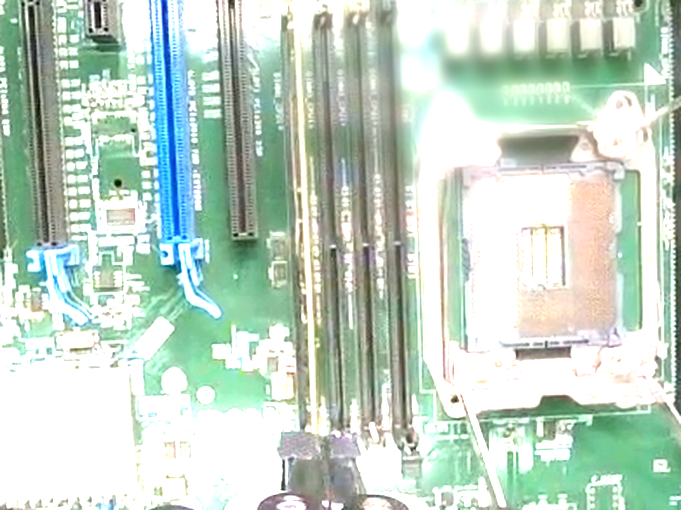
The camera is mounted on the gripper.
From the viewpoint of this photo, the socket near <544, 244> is 23 centimetres away.
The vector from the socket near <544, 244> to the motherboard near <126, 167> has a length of 14 centimetres.
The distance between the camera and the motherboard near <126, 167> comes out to 22 centimetres.
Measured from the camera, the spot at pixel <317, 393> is 22 centimetres away.
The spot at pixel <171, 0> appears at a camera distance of 20 centimetres.
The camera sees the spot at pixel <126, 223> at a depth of 22 centimetres.
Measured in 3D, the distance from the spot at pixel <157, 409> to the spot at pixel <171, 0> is 13 centimetres.
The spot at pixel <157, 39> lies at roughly 21 centimetres from the camera.
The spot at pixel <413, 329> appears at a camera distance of 23 centimetres.
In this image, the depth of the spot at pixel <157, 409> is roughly 22 centimetres.
